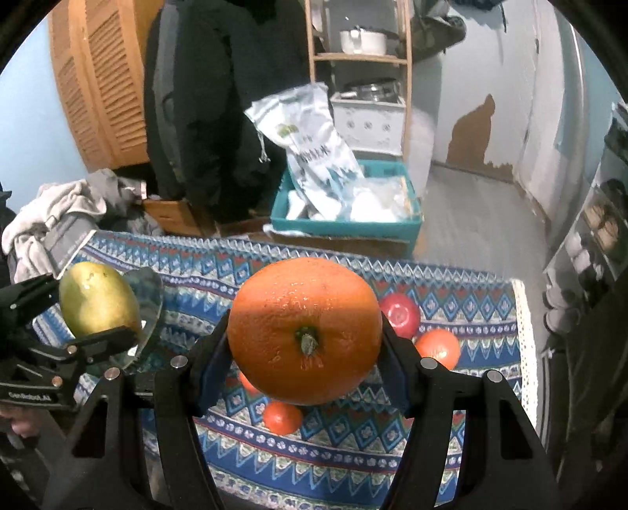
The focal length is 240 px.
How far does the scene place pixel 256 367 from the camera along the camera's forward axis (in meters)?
0.077

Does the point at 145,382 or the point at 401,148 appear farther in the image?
the point at 401,148

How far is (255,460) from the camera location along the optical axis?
21.0 centimetres

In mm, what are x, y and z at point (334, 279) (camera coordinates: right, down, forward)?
(7, 9, 83)

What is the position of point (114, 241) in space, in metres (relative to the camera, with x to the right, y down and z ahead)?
(-0.553, -0.039, 0.507)

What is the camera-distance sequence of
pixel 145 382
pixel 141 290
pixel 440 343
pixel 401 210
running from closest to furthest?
pixel 145 382
pixel 440 343
pixel 141 290
pixel 401 210

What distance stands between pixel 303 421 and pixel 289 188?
1.880 feet

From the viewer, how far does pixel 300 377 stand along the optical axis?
75mm

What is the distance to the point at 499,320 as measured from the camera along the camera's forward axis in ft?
0.996

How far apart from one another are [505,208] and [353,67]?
1.123 meters

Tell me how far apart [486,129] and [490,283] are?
54.50 inches

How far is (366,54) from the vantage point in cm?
51.7

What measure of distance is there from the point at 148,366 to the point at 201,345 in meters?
0.326

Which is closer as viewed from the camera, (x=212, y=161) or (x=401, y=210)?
(x=401, y=210)

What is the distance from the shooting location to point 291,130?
1.637 feet

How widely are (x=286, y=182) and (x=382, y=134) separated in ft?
1.055

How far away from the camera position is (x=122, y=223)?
0.816 m

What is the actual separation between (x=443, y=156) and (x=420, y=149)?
592 millimetres

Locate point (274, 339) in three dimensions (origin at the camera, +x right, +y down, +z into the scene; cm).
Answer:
(-1.3, 2.8, 7.6)

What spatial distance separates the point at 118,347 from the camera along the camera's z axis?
0.358 feet

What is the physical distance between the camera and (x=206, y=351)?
0.077m

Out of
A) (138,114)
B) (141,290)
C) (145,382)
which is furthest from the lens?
(138,114)

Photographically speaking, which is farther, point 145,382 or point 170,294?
point 170,294
